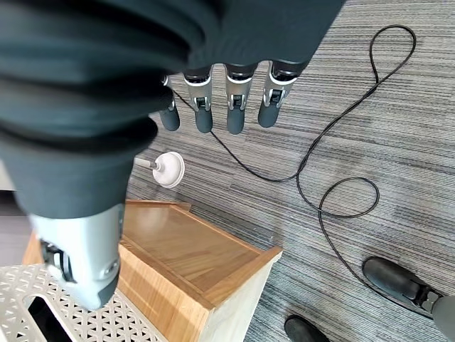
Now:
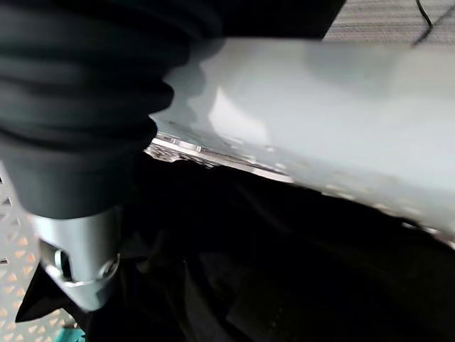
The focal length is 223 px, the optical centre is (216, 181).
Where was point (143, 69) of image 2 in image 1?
on the gripper
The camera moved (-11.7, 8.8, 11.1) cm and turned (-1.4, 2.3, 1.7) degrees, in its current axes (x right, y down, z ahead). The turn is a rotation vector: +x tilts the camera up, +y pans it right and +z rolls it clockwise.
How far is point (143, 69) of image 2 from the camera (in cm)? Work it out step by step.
Match in image 1: it moves with the camera, so can't triangulate
Depth by eye ~ 6.0 cm
